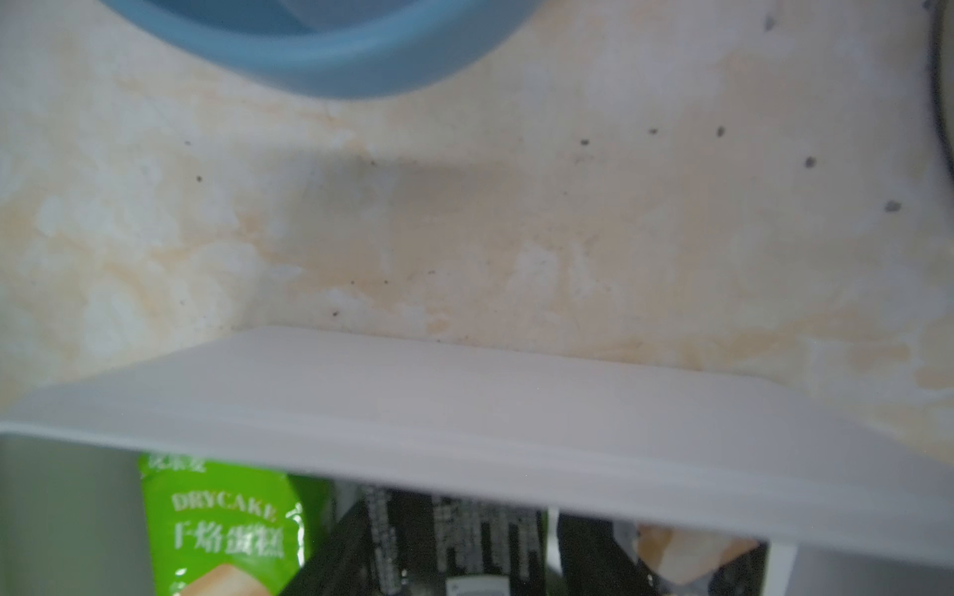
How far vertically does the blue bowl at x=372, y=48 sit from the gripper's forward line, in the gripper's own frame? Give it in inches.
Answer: 3.9 in up
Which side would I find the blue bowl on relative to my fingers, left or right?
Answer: Left
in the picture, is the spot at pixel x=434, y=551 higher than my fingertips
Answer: No
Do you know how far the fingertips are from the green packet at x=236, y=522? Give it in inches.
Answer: About 2.3 in
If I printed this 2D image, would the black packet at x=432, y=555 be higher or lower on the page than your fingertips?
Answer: Lower
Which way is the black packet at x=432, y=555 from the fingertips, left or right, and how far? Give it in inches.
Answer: 0.4 in to the left
